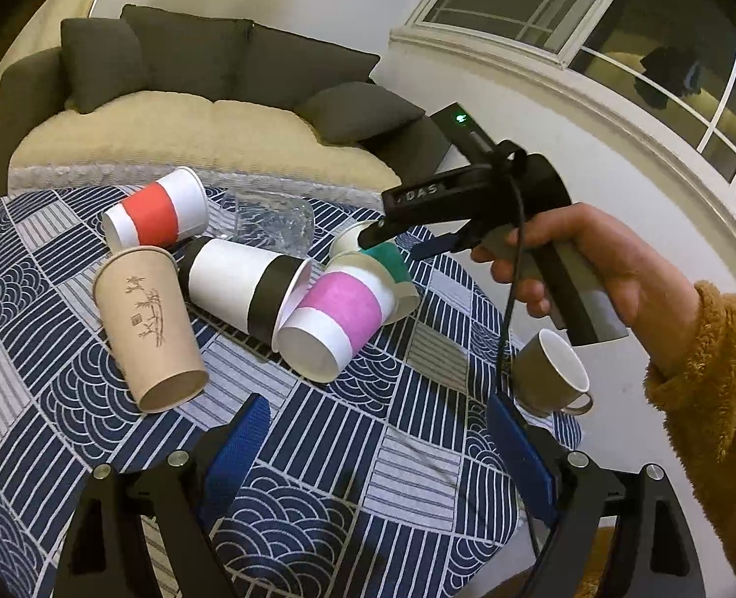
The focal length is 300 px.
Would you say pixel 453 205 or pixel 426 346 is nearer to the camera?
pixel 453 205

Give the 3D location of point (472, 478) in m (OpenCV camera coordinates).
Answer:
(0.087, 0.151, 0.213)

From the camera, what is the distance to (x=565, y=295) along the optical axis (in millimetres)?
175

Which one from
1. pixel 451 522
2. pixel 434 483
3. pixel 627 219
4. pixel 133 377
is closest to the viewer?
pixel 133 377

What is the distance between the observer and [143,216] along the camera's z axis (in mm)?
194

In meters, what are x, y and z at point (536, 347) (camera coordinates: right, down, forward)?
(0.194, 0.054, 0.310)

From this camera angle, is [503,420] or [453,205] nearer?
[503,420]

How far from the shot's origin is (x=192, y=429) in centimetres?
15.6

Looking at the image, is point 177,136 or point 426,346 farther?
point 177,136

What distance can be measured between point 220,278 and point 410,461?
0.192 m

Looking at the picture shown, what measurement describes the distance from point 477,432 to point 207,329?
25.5 centimetres

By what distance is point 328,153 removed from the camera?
75.2cm

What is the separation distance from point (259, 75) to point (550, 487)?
124.9cm

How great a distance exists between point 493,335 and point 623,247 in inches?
10.86

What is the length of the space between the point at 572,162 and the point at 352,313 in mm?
720

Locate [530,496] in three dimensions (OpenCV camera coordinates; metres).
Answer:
(0.048, 0.058, 0.067)

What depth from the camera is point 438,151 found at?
2.790ft

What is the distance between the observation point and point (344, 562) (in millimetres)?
132

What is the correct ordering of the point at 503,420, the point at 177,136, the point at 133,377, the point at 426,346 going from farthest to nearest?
the point at 177,136
the point at 426,346
the point at 133,377
the point at 503,420

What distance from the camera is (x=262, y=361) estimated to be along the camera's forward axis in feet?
0.720

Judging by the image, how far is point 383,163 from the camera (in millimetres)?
941

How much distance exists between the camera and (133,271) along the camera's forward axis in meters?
0.142

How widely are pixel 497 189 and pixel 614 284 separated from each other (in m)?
0.102
